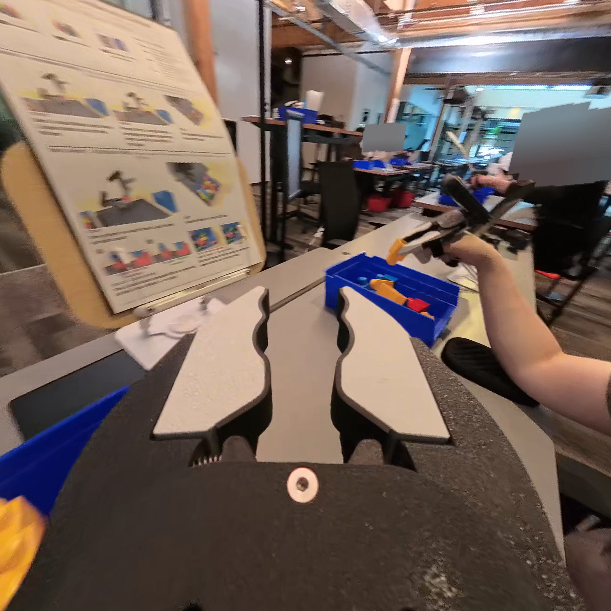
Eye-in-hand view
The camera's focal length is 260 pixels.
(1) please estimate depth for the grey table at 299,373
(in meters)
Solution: I'd say 0.490 m.
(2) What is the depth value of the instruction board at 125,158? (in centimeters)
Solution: Its depth is about 35.4 cm.
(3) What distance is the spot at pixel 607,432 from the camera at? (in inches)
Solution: I'd say 15.5 in.
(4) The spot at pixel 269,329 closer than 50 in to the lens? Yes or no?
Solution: yes
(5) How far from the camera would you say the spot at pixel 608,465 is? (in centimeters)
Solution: Roughly 116.3 cm.
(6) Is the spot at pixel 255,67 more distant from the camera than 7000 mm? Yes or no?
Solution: no
